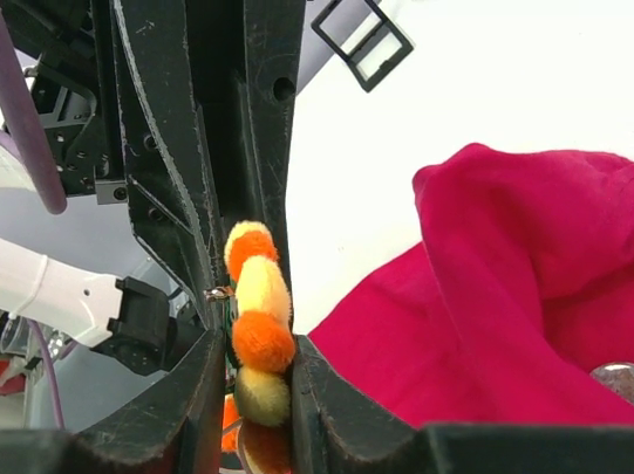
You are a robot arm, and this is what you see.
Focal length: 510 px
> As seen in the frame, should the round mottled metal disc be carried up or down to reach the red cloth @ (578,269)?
up
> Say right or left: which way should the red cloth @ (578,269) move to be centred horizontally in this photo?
left
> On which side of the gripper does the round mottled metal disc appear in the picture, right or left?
right
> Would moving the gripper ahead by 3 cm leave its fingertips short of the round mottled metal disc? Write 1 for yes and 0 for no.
1
